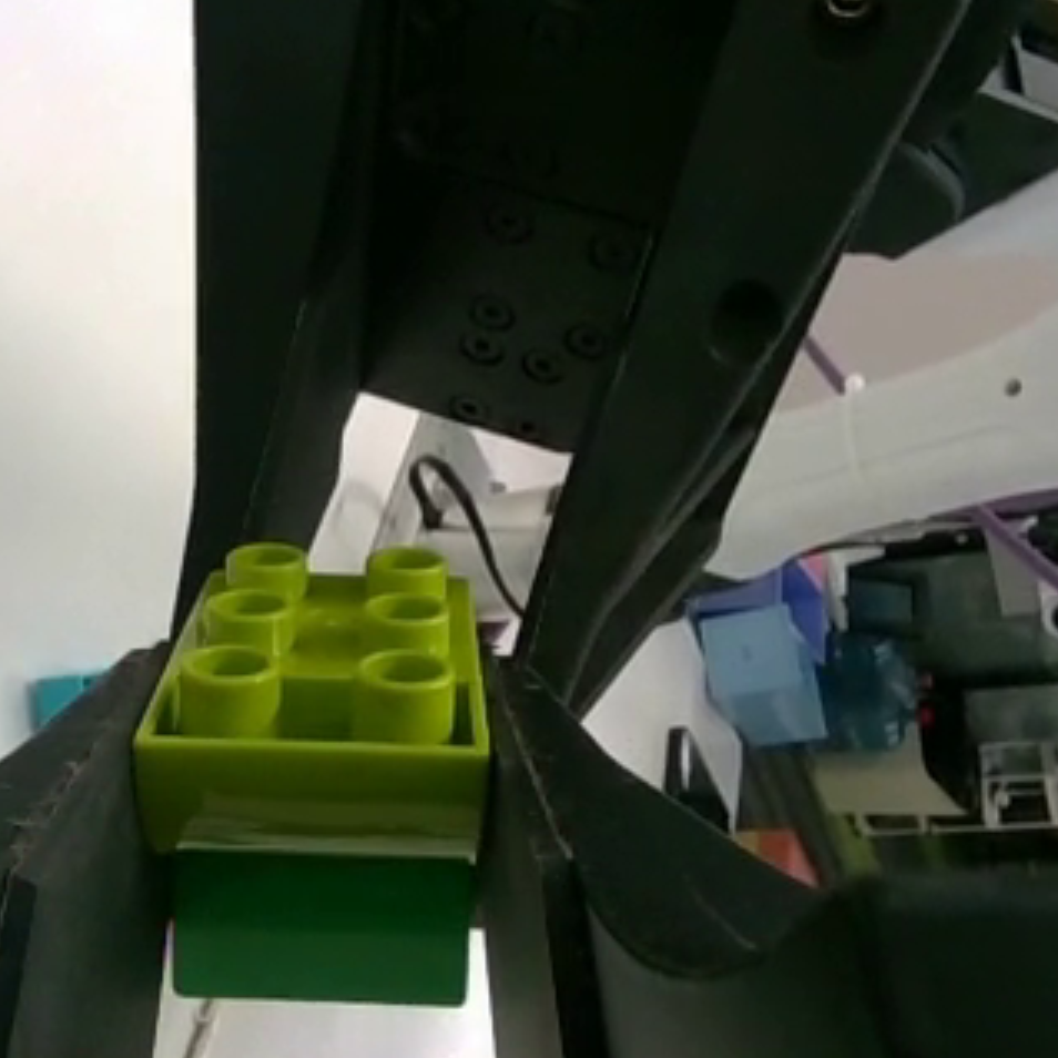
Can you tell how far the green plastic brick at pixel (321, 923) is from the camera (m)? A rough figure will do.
Roughly 0.13 metres.

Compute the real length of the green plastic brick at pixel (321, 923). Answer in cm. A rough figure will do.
3 centimetres or so.

